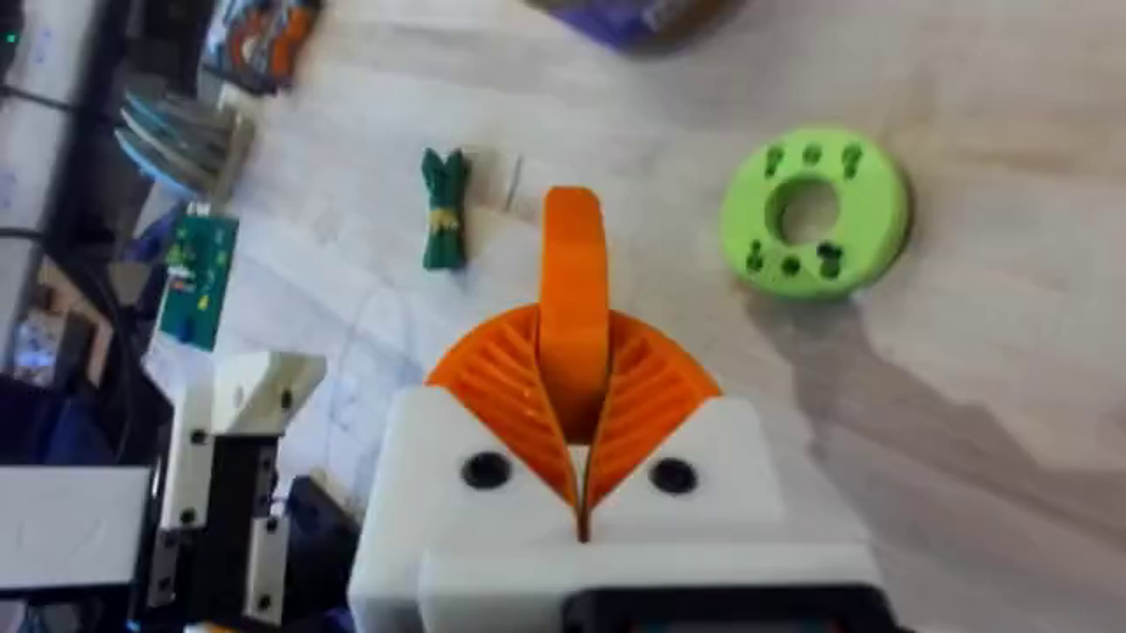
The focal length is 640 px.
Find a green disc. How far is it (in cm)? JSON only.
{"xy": [818, 269], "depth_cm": 30.8}
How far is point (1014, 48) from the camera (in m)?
0.290
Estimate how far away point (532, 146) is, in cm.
47.2
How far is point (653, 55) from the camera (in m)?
0.415
